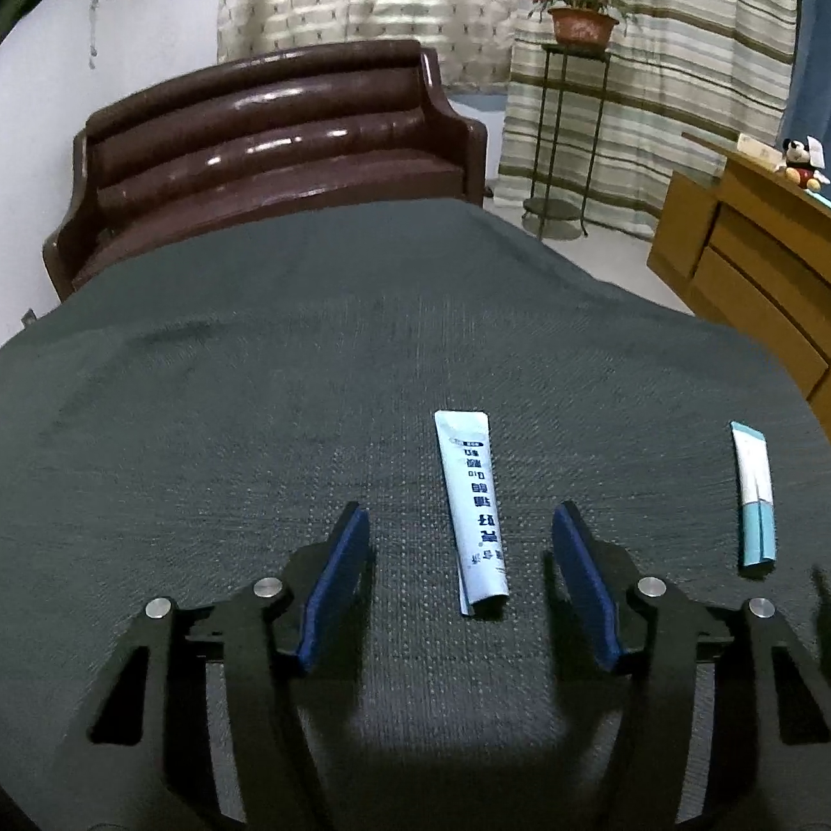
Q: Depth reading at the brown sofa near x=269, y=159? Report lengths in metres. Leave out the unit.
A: 1.297
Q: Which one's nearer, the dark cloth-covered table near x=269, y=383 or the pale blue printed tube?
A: pale blue printed tube
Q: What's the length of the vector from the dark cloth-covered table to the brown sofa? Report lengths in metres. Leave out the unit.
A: 1.726
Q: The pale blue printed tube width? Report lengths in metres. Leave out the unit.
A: 0.017
